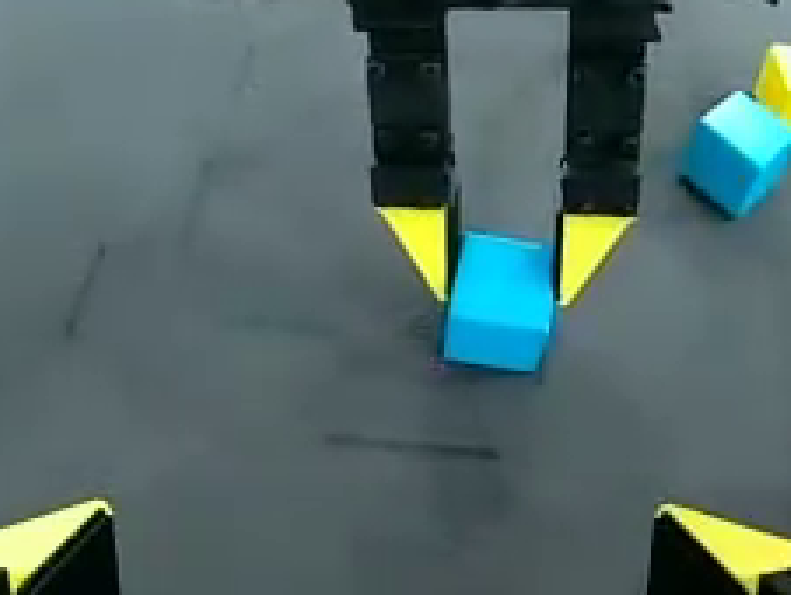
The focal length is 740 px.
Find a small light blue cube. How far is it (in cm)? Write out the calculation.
Pixel: (505, 285)
Opposite edges: (492, 365), (513, 240)
Span in pixels = sqrt((513 - 492)^2 + (365 - 240)^2) = 127 px
Actual span ≈ 3.8 cm
Depth = focal length * actual span / span in pixels = 740 * 3.8 / 127 = 22.1 cm
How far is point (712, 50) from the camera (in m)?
0.315
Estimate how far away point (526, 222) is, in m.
0.265
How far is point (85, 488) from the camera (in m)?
0.215
